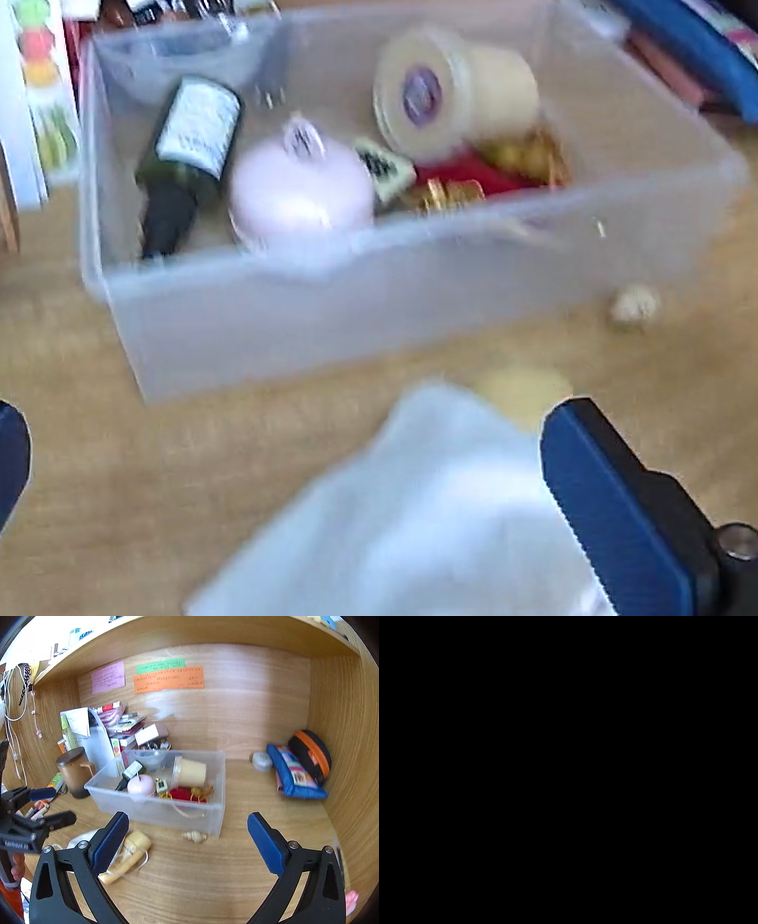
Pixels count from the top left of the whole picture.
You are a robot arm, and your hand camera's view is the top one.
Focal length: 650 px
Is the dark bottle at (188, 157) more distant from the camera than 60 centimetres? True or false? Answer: false
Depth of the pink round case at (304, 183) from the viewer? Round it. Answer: That's 25 centimetres.
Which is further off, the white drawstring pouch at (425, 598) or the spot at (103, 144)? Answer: The spot at (103, 144) is the farther one.
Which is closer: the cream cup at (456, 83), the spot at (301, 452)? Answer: The spot at (301, 452), by the look of it.
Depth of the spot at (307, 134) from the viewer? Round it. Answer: Looks like 26 centimetres.
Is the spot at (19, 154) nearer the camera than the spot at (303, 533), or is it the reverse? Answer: The spot at (303, 533), by the look of it.
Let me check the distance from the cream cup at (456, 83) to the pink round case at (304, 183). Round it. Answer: Around 9 centimetres.
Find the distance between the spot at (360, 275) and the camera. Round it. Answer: The camera is 20 centimetres from the spot at (360, 275).
